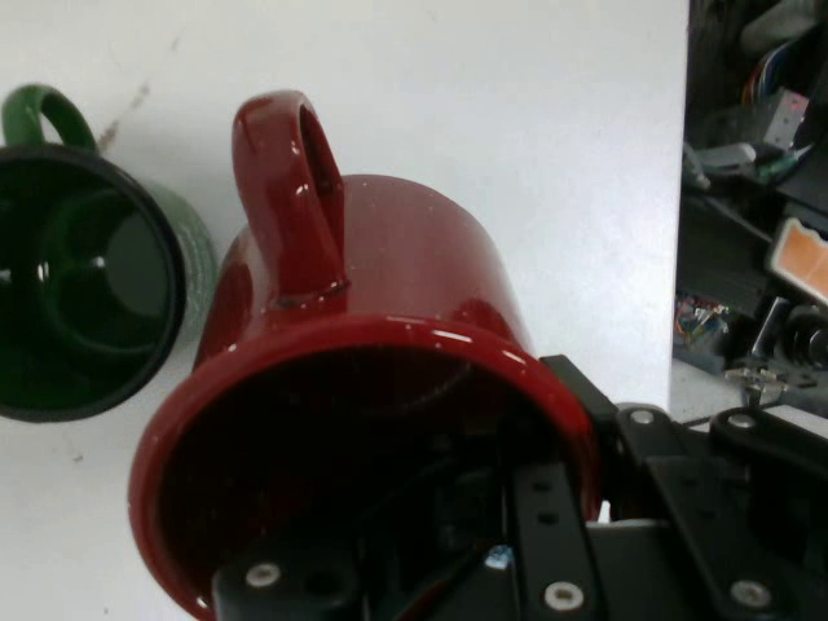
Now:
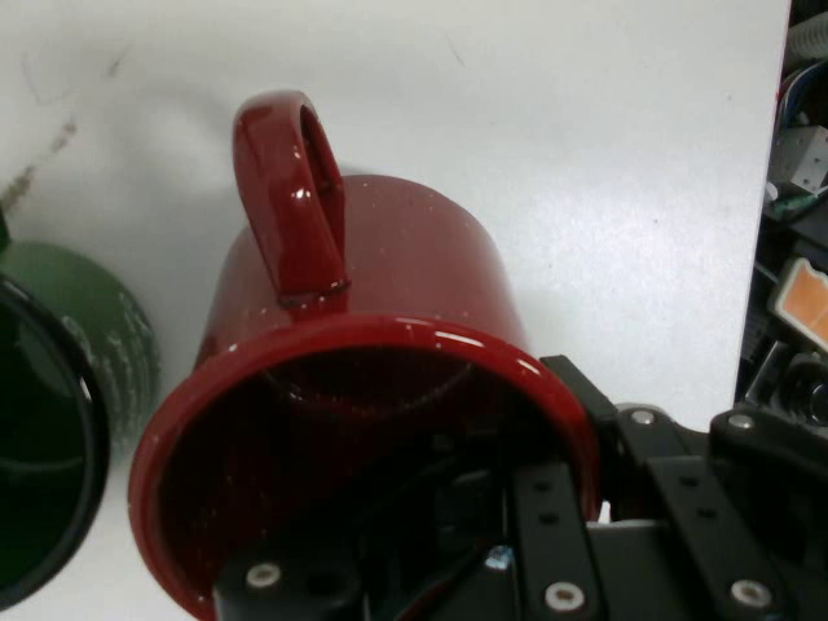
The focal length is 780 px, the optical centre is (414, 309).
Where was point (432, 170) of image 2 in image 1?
[420, 106]
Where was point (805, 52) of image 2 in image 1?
[776, 34]
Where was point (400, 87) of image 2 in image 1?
[391, 43]
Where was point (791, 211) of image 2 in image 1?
[775, 174]
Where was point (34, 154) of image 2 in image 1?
[118, 111]
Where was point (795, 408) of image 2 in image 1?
[797, 356]
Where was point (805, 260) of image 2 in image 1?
[795, 220]
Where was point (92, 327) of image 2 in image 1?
[170, 217]
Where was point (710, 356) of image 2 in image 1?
[655, 244]
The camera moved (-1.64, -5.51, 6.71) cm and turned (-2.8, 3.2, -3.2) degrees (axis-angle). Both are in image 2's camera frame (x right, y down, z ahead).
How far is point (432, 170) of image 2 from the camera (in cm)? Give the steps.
In image 1: (420, 106)
Lens distortion: small
With the camera's turn undone = (420, 106) rotated by (2.8, -3.2, 3.2) degrees = (389, 64)
Disparity in y = 64 − 170 = -106 px
Pixels from centre = 64 − 309 = -245 px
Depth = (focal length × move down − pixels from centre × move ahead) / disparity = (780 × (-5.51) − (-245) × 6.71) / (-106) = (-4297.8 − (-1643.95)) / (-106) = -2653.85 / (-106) = 25.0 cm
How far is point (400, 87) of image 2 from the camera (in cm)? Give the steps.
In image 1: (391, 43)
Lens distortion: small
With the camera's turn undone = (391, 43) rotated by (2.8, -3.2, 3.2) degrees = (363, -3)
Disparity in y = -3 − 87 = -90 px
Pixels from centre = -3 − 309 = -312 px
Depth = (focal length × move down − pixels from centre × move ahead) / disparity = (780 × (-5.51) − (-312) × 6.71) / (-90) = (-4297.8 − (-2093.52)) / (-90) = -2204.28 / (-90) = 24.5 cm
